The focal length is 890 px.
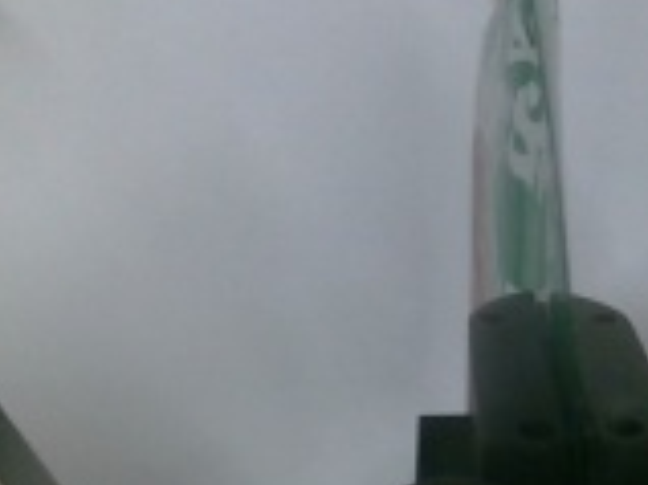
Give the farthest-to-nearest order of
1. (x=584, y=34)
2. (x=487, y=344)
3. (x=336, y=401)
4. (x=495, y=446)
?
(x=336, y=401)
(x=584, y=34)
(x=487, y=344)
(x=495, y=446)

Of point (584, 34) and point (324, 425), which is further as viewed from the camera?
point (324, 425)

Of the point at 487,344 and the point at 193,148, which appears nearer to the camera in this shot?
the point at 487,344

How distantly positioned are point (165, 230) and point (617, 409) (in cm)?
31.7

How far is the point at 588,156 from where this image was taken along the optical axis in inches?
13.48

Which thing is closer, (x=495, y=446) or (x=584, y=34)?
(x=495, y=446)

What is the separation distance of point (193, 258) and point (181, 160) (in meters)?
0.041

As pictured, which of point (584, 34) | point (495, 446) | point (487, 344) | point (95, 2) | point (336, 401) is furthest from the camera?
point (95, 2)

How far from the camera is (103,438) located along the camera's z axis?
0.395 m

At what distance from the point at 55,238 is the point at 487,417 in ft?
1.109

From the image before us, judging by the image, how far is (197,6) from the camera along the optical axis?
0.382m

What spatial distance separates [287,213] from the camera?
0.372 metres

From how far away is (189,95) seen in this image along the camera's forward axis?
383 millimetres

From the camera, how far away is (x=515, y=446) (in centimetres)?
8.1

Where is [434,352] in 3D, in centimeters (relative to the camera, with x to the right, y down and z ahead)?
(4.5, 4.5, 35.7)

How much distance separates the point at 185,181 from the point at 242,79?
1.90 inches

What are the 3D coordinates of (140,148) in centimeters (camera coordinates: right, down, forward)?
(-7.4, -3.8, 38.9)

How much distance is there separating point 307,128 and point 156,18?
0.255 feet

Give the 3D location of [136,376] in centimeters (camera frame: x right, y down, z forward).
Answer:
(-7.8, 5.8, 39.0)

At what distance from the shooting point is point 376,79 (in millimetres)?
363

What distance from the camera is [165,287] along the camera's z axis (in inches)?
15.22

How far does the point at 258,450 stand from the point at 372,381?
5.8 cm

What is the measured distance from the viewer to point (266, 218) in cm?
37.5
